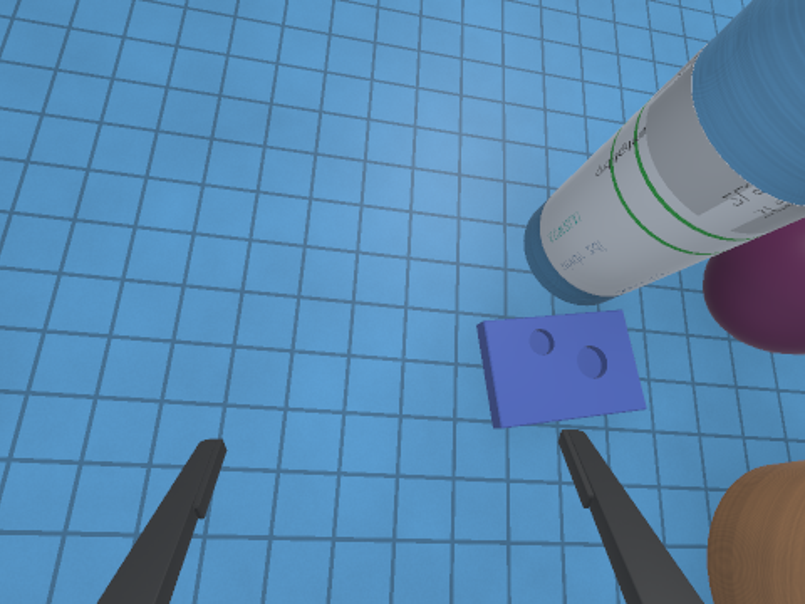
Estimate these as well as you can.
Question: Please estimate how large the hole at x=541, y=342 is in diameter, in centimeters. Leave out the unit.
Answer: 1.0

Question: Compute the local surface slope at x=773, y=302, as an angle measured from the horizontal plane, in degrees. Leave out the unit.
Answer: 65

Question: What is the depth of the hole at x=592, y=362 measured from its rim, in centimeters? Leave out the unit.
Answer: 0.4

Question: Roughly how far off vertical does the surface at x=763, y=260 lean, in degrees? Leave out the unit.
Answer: 27

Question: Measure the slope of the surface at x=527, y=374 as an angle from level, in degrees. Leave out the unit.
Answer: 0

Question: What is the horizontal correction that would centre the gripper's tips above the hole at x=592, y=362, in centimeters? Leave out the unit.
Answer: 8.7

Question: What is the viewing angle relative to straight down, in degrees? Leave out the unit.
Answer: 18

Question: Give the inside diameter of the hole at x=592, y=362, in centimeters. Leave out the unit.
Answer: 1.3

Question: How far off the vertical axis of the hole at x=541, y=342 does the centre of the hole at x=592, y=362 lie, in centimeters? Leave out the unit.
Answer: 2.2

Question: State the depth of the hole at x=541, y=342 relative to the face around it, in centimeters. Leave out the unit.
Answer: 0.4

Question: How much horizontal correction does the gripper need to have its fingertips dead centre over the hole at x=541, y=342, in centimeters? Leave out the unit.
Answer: 7.1

